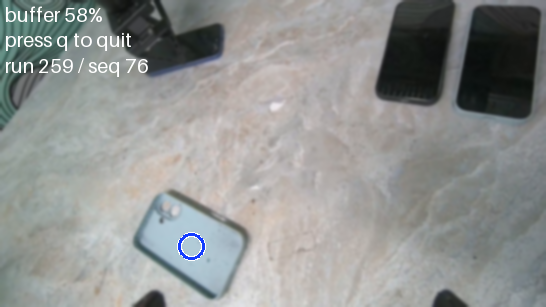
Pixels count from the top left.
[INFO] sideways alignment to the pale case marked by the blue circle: 5.0 inches to the left
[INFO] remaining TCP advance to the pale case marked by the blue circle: 7.4 inches
